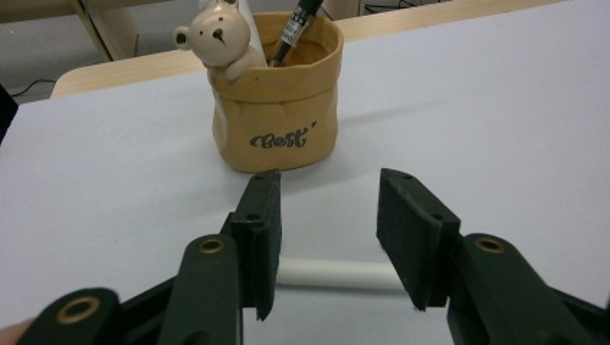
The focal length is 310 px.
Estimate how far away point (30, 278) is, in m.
0.162
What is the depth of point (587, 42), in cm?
31.1
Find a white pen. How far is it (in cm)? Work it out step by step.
Position in the image: (334, 275)
Edges: (340, 287), (341, 260)
Size in the image = √((341 − 340)² + (287 − 260)²) = 27 px
Physical size ≈ 1.3 cm
Distance = focal length × physical size ÷ size in the image = 310 × 1.3 ÷ 27 = 14.9 cm
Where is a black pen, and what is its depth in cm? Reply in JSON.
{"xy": [298, 29], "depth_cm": 18.2}
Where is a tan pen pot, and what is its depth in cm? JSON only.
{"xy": [275, 108], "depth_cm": 16.4}
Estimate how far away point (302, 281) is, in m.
0.151
